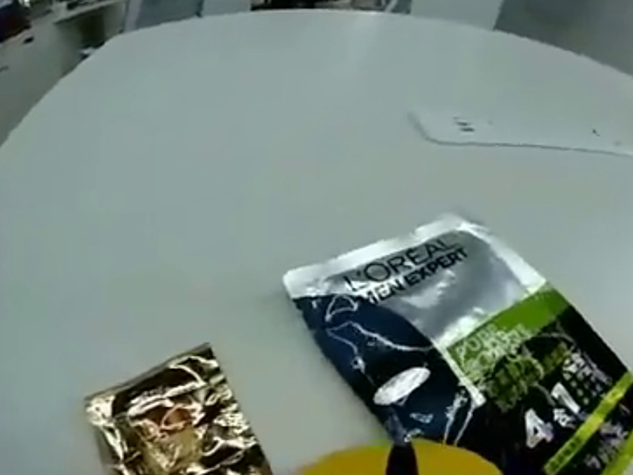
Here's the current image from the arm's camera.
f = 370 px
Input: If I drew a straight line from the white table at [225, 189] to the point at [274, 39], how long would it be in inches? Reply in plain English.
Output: The distance is about 14.5 inches.
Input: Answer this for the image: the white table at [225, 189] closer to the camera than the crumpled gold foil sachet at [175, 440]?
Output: no
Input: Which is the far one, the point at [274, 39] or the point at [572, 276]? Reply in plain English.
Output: It would be the point at [274, 39].
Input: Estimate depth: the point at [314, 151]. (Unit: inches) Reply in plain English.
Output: About 9.8 inches from the camera.
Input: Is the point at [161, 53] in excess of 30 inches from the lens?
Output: no
